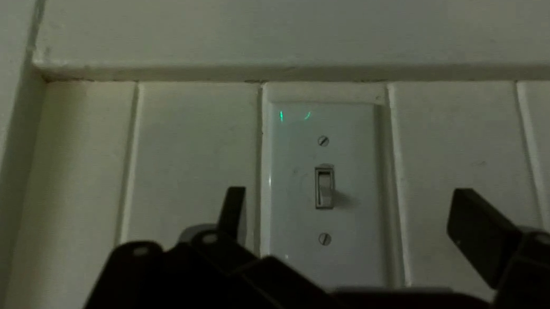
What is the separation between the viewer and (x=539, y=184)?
0.237m

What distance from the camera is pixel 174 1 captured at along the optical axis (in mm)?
261

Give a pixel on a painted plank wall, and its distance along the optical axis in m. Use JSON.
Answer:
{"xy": [196, 153], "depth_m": 0.245}

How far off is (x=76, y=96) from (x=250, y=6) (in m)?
0.130

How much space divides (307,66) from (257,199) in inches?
3.55

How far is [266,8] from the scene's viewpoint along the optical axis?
258 mm

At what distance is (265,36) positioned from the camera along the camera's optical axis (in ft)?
0.824

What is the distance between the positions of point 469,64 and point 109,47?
0.750 ft

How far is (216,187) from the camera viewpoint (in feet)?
0.781

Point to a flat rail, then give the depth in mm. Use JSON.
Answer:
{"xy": [301, 15], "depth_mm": 256}

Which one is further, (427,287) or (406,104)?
(406,104)

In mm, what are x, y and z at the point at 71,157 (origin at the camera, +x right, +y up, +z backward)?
(-129, -2, -245)

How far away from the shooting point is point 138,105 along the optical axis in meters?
0.255

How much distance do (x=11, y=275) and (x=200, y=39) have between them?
182mm

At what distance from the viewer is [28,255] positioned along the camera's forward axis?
8.99 inches

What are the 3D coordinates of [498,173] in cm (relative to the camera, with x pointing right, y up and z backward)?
(13.7, -1.2, -23.9)

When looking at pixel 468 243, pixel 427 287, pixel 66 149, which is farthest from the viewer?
pixel 66 149

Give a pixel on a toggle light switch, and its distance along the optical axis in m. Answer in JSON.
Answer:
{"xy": [324, 190], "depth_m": 0.233}

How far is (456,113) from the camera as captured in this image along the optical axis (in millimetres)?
251

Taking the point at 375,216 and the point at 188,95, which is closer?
the point at 375,216
